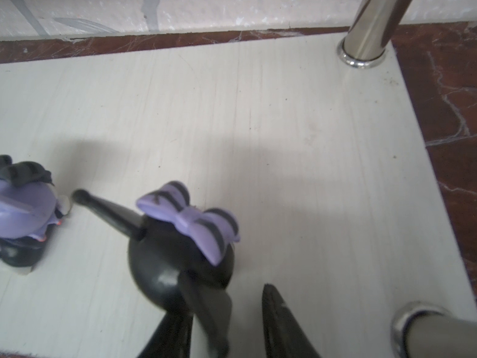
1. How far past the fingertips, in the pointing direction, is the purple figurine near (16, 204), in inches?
0.8 in from the fingertips.
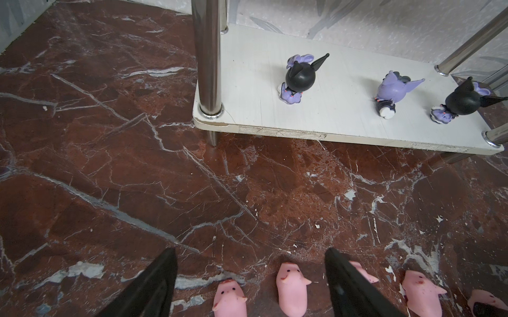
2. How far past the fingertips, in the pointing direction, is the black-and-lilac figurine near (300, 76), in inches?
6.4 in from the fingertips.
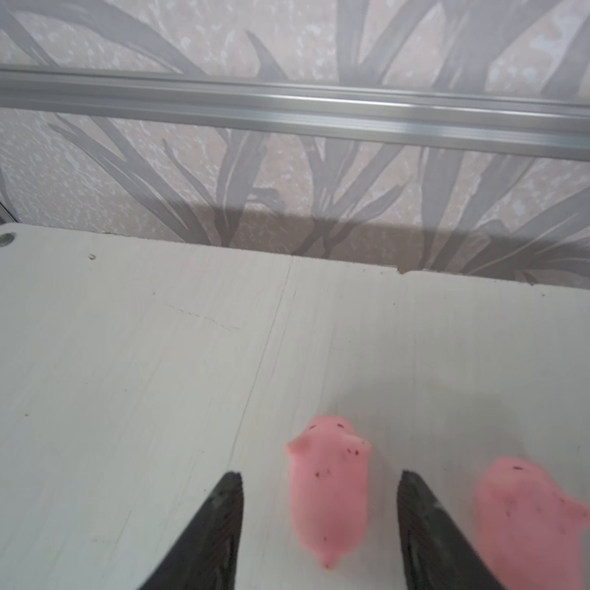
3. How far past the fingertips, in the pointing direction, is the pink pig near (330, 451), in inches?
1.0 in from the fingertips.
